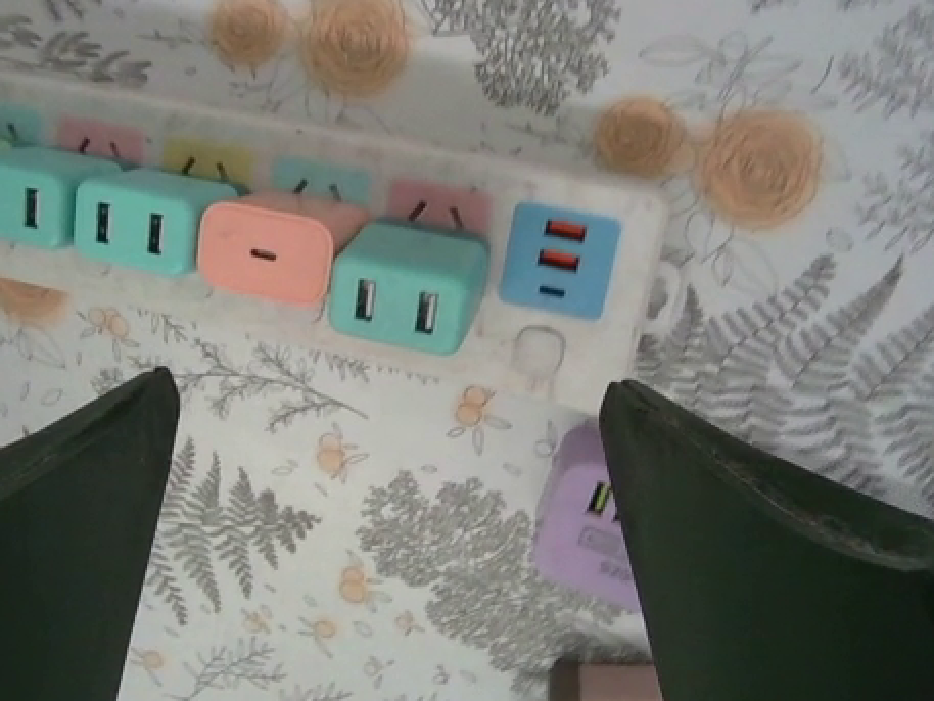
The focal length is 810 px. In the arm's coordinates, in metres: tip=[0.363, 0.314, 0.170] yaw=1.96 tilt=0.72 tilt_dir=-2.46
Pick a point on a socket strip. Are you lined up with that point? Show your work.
Socket strip: pixel (563, 360)
Where the gripper would land, going straight down: (460, 309)
Offset right in the picture ≈ 0.027 m
Offset up in the picture ≈ -0.025 m
Picture right, in the arm's axes = (cos(yaw), sin(yaw)) = (cos(1.96), sin(1.96)) = (-0.379, 0.925)
Picture up, in the arm's axes = (-sin(yaw), cos(yaw)) = (-0.925, -0.379)
Move = offset right × picture right + offset up × picture up = 0.027 × (-0.379, 0.925) + (-0.025) × (-0.925, -0.379) = (0.013, 0.034) m
New position = tip + move = (0.363, 0.314) + (0.013, 0.034) = (0.376, 0.348) m
Length of the move = √(0.013² + 0.034²) = 0.036 m
Lined up (within 0.02 m)? 0.036 ≥ 0.02, so no
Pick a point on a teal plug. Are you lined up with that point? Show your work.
Teal plug: pixel (407, 283)
Where the gripper would land, going straight down: (460, 309)
Offset right in the picture ≈ -0.014 m
Offset up in the picture ≈ 0.007 m
Picture right, in the arm's axes = (cos(yaw), sin(yaw)) = (cos(1.96), sin(1.96)) = (-0.379, 0.925)
Picture up, in the arm's axes = (-sin(yaw), cos(yaw)) = (-0.925, -0.379)
Move = offset right × picture right + offset up × picture up = -0.014 × (-0.379, 0.925) + 0.007 × (-0.925, -0.379) = (-0.001, -0.016) m
New position = tip + move = (0.363, 0.314) + (-0.001, -0.016) = (0.362, 0.298) m
Length of the move = √((-0.001)² + (-0.016)²) = 0.016 m
Lined up (within 0.02 m)? 0.016 < 0.02, so yes
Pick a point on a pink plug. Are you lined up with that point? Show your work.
Pink plug: pixel (266, 244)
Where the gripper would land, going straight down: (460, 309)
Offset right in the picture ≈ -0.059 m
Offset up in the picture ≈ 0.015 m
Picture right, in the arm's axes = (cos(yaw), sin(yaw)) = (cos(1.96), sin(1.96)) = (-0.379, 0.925)
Picture up, in the arm's axes = (-sin(yaw), cos(yaw)) = (-0.925, -0.379)
Move = offset right × picture right + offset up × picture up = -0.059 × (-0.379, 0.925) + 0.015 × (-0.925, -0.379) = (0.008, -0.060) m
New position = tip + move = (0.363, 0.314) + (0.008, -0.060) = (0.371, 0.254) m
Length of the move = √(0.008² + (-0.060)²) = 0.061 m
Lined up (within 0.02 m)? 0.061 ≥ 0.02, so no
